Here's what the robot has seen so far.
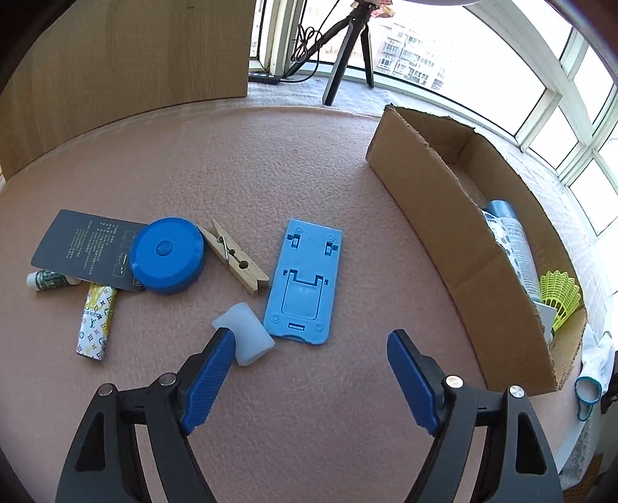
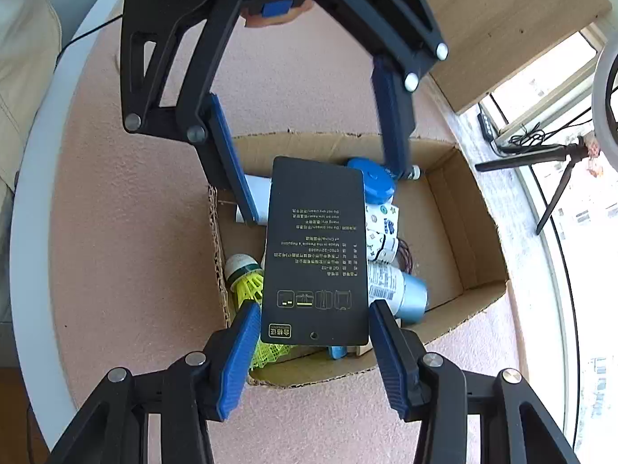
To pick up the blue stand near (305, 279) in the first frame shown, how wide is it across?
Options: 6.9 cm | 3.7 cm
3.7 cm
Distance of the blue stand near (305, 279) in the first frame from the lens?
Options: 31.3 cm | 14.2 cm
14.2 cm
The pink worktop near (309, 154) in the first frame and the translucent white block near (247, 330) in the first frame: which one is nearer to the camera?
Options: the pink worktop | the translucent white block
the translucent white block
